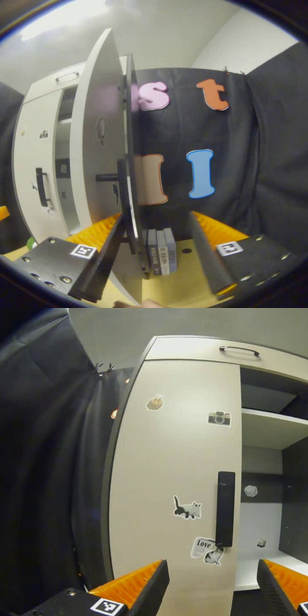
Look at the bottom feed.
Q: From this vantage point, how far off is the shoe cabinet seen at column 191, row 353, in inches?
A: 16.0 in
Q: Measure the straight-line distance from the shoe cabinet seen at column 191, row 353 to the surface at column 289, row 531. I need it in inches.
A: 27.6 in
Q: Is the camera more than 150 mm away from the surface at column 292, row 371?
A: yes
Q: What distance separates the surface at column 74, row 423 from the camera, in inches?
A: 32.4 in
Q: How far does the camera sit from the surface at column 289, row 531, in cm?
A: 44.4 cm
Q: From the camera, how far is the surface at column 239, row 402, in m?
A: 0.341 m
